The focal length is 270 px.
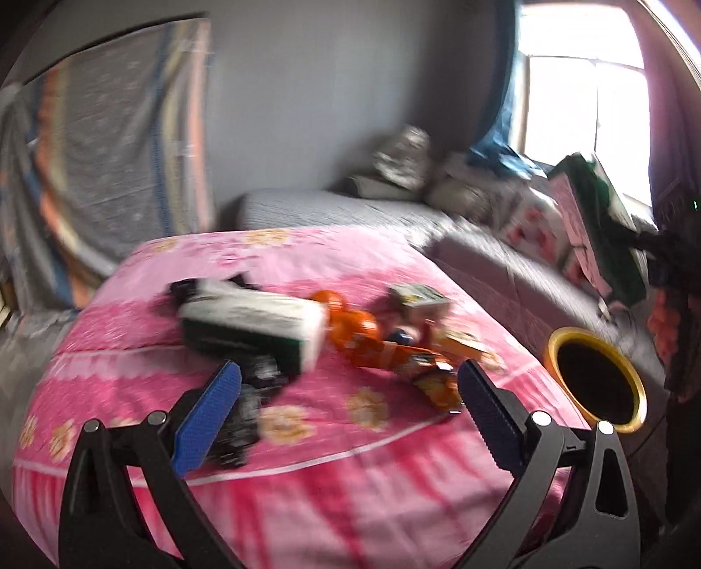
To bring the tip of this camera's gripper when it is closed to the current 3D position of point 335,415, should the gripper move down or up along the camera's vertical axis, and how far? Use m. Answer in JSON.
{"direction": "down", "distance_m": 0.087}

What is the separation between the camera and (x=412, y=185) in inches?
76.11

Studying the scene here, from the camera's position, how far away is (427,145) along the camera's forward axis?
71.95 inches

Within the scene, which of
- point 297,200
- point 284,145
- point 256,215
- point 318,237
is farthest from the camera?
point 284,145

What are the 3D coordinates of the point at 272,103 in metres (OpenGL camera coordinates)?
(-0.541, 1.259, -1.510)

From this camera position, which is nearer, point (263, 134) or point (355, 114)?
point (263, 134)

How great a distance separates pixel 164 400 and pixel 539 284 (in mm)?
1119

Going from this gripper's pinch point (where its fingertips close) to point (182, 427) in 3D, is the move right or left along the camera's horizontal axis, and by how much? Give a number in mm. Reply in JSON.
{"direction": "left", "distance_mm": 49}

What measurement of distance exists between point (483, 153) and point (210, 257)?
6.195 ft

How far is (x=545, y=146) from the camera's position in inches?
60.63

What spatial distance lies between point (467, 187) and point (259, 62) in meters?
1.72

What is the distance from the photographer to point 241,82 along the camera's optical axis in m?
1.34

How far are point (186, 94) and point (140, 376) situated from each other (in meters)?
1.37

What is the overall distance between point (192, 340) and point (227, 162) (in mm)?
1750

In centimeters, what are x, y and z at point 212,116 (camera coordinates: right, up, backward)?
(-93.1, 113.3, -138.4)

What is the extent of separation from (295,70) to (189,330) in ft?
6.47

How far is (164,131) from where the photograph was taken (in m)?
0.94

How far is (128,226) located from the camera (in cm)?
105.6

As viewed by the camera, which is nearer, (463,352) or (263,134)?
(463,352)

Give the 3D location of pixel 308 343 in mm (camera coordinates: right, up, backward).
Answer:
(-41, -57, -254)

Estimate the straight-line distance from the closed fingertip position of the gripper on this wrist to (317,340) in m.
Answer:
0.16

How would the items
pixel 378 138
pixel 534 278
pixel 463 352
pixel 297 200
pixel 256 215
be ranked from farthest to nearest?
pixel 378 138 > pixel 297 200 > pixel 256 215 > pixel 534 278 > pixel 463 352

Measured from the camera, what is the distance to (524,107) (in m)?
1.56

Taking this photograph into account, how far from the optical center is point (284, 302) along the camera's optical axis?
0.29 m

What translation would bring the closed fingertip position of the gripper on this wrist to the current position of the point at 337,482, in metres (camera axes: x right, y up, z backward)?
(-0.010, -0.119, -0.037)

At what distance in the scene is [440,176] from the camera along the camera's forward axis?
78.36 inches

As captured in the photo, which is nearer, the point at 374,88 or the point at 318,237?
the point at 318,237
